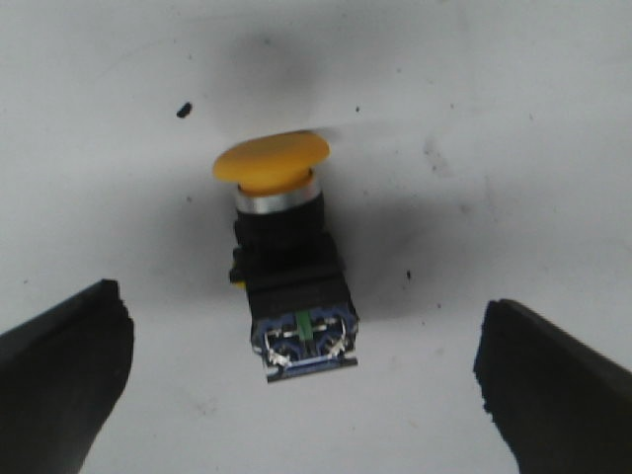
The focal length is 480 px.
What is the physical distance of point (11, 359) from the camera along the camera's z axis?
0.065 m

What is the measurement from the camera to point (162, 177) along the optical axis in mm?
173

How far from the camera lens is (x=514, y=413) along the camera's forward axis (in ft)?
0.290

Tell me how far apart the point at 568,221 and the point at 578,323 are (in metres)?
0.044

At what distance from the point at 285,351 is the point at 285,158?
61 mm

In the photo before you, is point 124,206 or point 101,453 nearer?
point 124,206

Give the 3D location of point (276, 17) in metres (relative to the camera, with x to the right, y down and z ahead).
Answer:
(-0.013, -0.066, 0.163)

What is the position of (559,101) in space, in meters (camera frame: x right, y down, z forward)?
(0.087, -0.041, 0.175)

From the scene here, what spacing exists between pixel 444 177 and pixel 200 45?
0.098 m

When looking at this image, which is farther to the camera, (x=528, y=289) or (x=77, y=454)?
(x=528, y=289)

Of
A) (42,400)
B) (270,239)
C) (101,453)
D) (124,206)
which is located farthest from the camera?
(101,453)

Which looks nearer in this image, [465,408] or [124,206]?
[124,206]

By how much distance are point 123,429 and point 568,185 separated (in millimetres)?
198

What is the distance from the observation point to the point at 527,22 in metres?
0.168

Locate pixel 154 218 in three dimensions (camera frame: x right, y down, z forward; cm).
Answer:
(-5.9, 0.1, 17.7)

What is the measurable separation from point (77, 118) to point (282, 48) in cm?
7.4

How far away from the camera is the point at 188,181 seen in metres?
0.174

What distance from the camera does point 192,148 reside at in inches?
6.74

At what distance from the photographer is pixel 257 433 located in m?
0.202

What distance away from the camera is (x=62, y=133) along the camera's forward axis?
16.7cm

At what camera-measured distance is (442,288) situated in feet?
0.627

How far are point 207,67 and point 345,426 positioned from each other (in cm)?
15.2

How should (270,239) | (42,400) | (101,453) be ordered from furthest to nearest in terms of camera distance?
(101,453) > (270,239) > (42,400)
